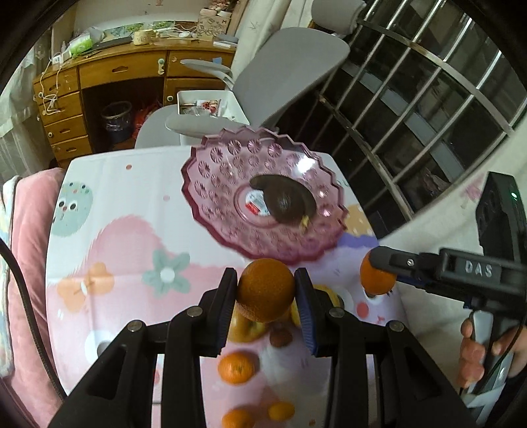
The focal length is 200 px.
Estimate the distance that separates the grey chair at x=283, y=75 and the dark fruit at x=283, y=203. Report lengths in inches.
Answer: 17.9 inches
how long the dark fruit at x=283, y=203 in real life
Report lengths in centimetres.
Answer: 12.1 centimetres
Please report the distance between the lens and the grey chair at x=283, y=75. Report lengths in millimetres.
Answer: 495 millimetres
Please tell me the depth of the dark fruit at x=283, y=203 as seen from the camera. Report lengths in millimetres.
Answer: 318 millimetres
